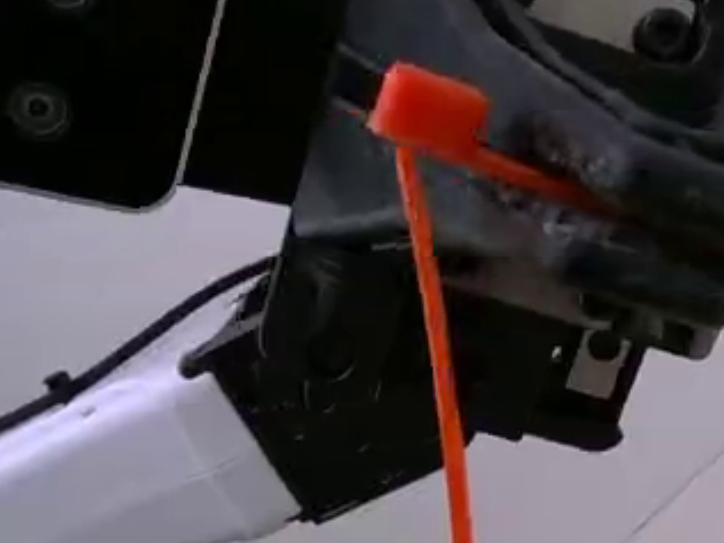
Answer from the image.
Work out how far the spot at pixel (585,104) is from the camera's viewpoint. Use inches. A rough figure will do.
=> 3 inches
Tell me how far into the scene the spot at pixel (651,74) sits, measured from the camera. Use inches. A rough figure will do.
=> 5 inches
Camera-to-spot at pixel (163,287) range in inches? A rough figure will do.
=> 32 inches
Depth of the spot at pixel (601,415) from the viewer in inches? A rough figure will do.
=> 6 inches
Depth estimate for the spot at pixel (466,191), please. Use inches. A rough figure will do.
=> 3 inches
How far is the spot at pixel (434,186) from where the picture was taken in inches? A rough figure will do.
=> 4 inches
